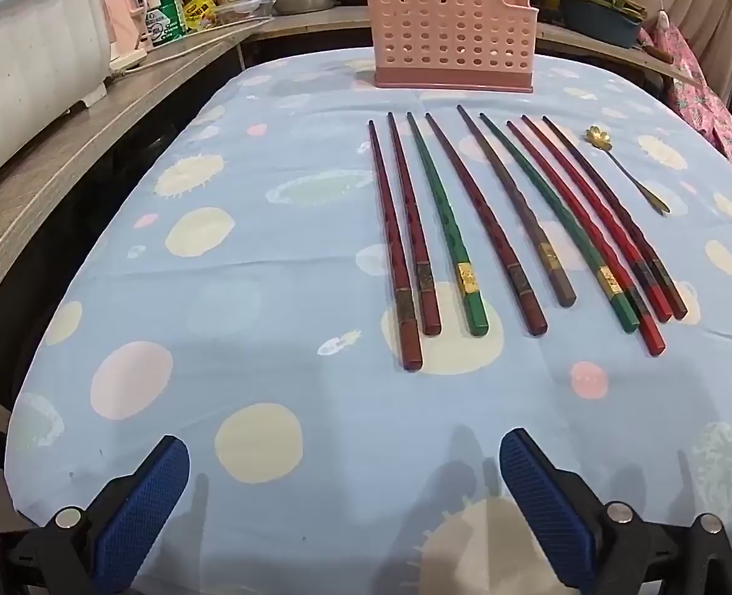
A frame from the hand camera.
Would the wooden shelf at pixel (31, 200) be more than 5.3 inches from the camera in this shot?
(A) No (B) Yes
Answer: B
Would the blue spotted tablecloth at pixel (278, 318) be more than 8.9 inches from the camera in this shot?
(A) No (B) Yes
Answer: A
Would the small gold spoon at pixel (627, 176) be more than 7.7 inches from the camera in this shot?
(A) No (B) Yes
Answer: B
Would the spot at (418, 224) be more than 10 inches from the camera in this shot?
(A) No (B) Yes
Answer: A
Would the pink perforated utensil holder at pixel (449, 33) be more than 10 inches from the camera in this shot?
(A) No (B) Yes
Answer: B
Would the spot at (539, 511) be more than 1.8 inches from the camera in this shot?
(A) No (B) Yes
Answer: B
